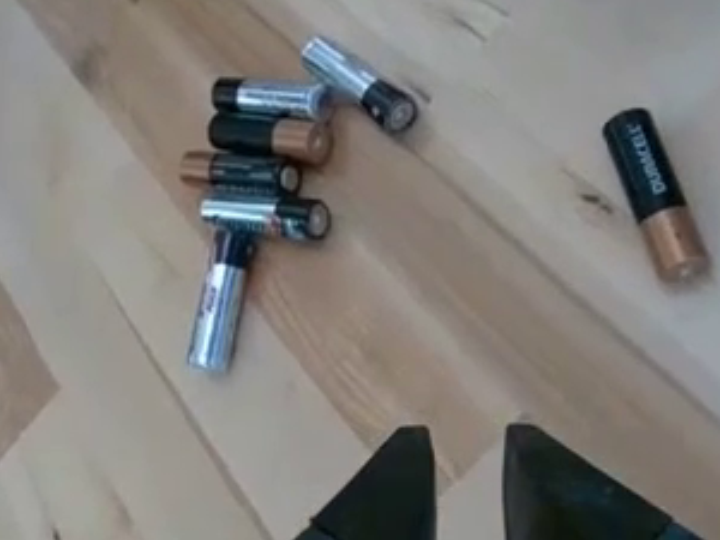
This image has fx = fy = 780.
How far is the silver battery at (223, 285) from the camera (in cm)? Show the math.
Physical size ≈ 4.9 cm
Opposite edges: (207, 370), (234, 233)
Apparent size = √((234 − 207)² + (370 − 233)²) = 140 px
Depth = focal length × physical size / apparent size = 780 × 4.9 / 140 = 27.3 cm
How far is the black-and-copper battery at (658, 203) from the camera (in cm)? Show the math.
Physical size ≈ 5.0 cm
Opposite edges: (621, 112), (688, 277)
Apparent size = √((688 − 621)² + (277 − 112)²) = 178 px
Depth = focal length × physical size / apparent size = 780 × 5.0 / 178 = 21.9 cm
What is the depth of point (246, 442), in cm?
26.5
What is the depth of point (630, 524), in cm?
7.4
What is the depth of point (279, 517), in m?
0.252
